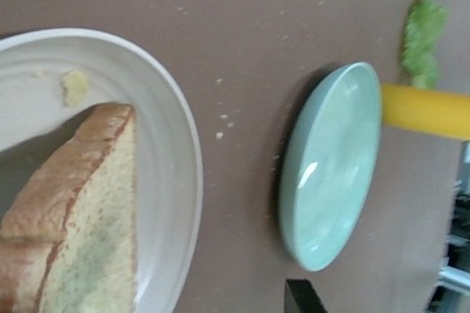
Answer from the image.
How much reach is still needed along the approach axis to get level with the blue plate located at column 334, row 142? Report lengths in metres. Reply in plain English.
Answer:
To be level with the blue plate located at column 334, row 142, the gripper must still advance 0.338 m.
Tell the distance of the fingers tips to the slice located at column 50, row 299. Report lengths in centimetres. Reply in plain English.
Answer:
From the fingertips, the distance to the slice located at column 50, row 299 comes to 3.4 cm.
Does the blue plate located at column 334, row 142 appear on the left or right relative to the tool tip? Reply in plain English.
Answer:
With the gripper as reference, the blue plate located at column 334, row 142 sits to the right.
